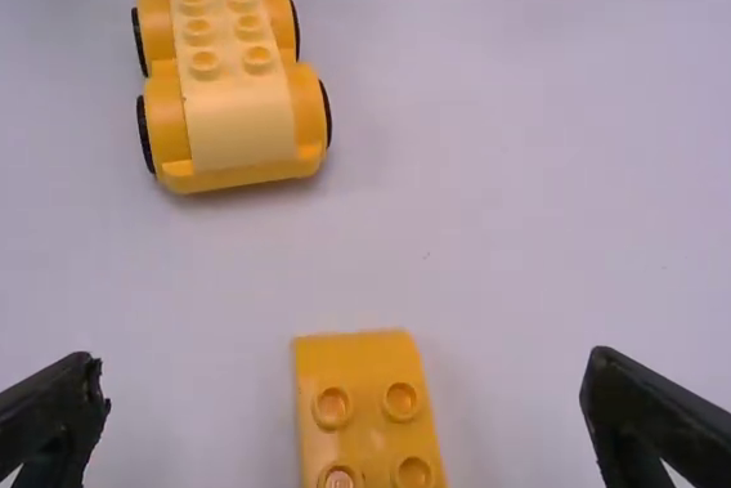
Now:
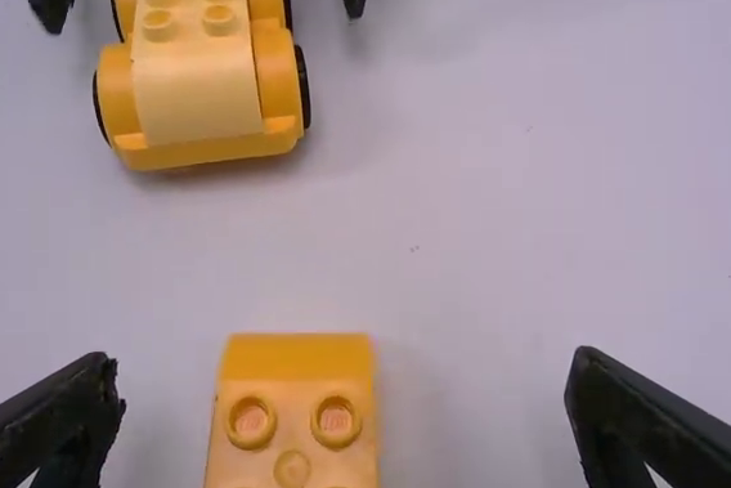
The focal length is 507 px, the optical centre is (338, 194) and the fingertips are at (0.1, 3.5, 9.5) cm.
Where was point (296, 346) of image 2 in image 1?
[356, 343]
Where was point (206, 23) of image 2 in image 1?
[247, 63]
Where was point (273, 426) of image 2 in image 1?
[352, 410]
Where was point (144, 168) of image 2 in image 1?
[186, 191]
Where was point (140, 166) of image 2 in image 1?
[183, 190]
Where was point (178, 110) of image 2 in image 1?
[225, 141]
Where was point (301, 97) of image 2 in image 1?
[327, 126]
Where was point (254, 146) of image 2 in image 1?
[285, 169]
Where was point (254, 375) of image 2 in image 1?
[327, 369]
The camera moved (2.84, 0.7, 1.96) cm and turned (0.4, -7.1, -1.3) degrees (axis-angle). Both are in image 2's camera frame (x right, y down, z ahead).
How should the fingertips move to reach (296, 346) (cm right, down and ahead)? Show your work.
In image 1: (356, 343)
Lens distortion: small
With the camera's turn undone = (356, 343) rotated by (-0.4, 7.1, 1.3) degrees = (416, 350)
Disparity in x = 416 - 296 = 120 px
Pixels from centre = 416 - 338 = 78 px
Depth = (focal length · move right - pixels from centre · move ahead) / disparity = (507 · 2.84 - 78 · 1.96) / 120 = (1439.88 - 152.88) / 120 = 1287 / 120 = 10.7 cm
Right of the camera = (x - centre x) · depth / focal length = (296 - 338) · 10.7 / 507 = -0.9 cm
Down from the camera = (y - centre y) · depth / focal length = (346 - 194) · 10.7 / 507 = 3.2 cm
From the fingertips = (right, down, depth) - fingertips = (-0.9, 3.2, 10.7) - (0.1, 3.5, 9.5) = (-1.0, -0.3, 1.2) cm
Is that point where the fingertips would close? maybe
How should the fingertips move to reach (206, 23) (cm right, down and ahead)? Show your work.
In image 1: (247, 63)
Lens distortion: small
With the camera's turn undone = (247, 63) rotated by (-0.4, 7.1, 1.3) degrees = (314, 67)
Disparity in x = 314 - 206 = 108 px
Pixels from centre = 314 - 338 = -24 px
Depth = (focal length · move right - pixels from centre · move ahead) / disparity = (507 · 2.84 - (-24) · 1.96) / 108 = (1439.88 - (-47.04)) / 108 = 1486.92 / 108 = 13.8 cm
Right of the camera = (x - centre x) · depth / focal length = (206 - 338) · 13.8 / 507 = -3.6 cm
Down from the camera = (y - centre y) · depth / focal length = (23 - 194) · 13.8 / 507 = -4.7 cm
From the fingertips = (right, down, depth) - fingertips = (-3.6, -4.7, 13.8) - (0.1, 3.5, 9.5) = (-3.7, -8.2, 4.3) cm
Is that point where the fingertips would close? no
